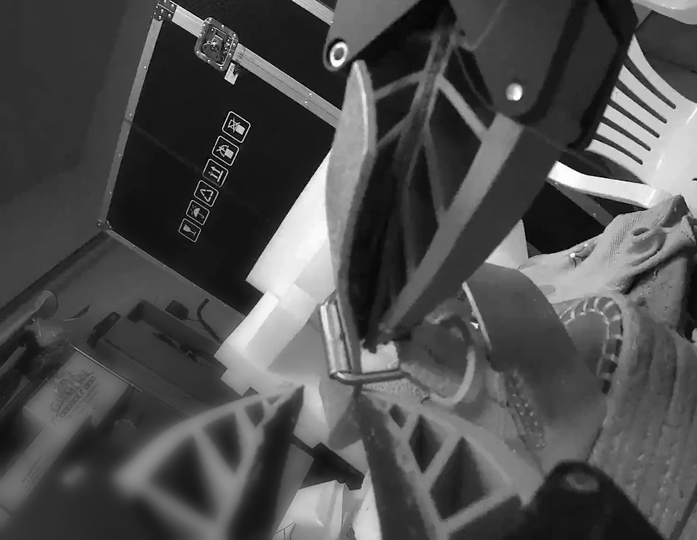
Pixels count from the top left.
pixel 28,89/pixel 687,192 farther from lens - Pixel 28,89
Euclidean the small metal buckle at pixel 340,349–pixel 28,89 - 3.390 m
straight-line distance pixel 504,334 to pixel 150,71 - 1.347 m
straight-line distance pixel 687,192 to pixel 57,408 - 2.470 m
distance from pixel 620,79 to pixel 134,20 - 3.250 m
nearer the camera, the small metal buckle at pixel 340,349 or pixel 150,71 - The small metal buckle at pixel 340,349
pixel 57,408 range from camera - 1.933 m
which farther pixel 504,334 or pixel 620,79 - Pixel 620,79
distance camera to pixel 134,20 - 3.008 m
